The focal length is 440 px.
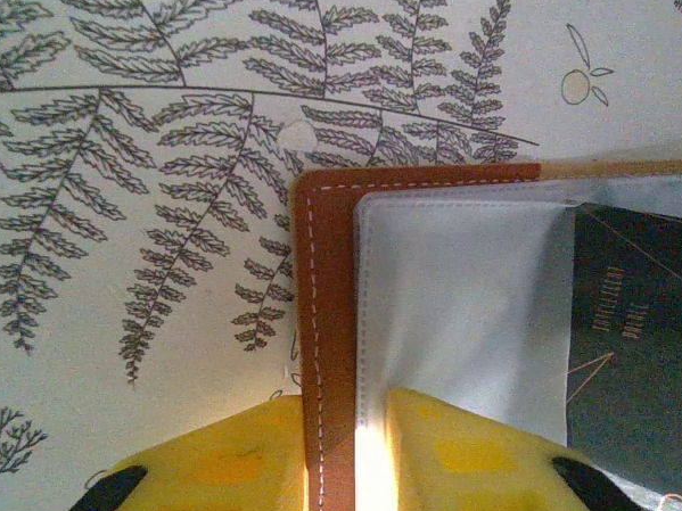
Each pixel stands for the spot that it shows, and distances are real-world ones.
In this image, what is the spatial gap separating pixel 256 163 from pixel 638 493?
0.116m

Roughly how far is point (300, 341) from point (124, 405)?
35mm

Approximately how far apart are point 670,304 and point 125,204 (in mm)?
111

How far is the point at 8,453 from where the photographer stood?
7.8 cm

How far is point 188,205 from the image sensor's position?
0.079 m

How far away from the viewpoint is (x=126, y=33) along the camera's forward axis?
2.73 inches

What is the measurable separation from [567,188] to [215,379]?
0.091m

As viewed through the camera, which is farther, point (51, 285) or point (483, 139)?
point (483, 139)

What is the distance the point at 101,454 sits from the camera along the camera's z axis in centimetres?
8.3

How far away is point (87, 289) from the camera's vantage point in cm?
7.6

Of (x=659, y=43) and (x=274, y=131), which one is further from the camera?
(x=659, y=43)

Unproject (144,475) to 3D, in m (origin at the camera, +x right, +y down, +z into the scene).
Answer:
(-0.028, 0.031, 0.062)

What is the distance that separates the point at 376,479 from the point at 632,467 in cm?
6.1

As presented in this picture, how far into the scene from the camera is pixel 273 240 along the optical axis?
0.281 ft

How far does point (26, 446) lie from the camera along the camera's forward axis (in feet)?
0.257

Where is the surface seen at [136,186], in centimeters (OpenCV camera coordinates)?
(-3.5, -1.2, 7.5)

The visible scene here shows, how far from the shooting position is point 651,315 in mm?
97

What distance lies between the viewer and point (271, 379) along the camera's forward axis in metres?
0.092

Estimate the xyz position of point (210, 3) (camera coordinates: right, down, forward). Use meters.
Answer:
(-0.022, -0.042, 0.073)

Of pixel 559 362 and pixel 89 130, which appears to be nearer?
pixel 89 130
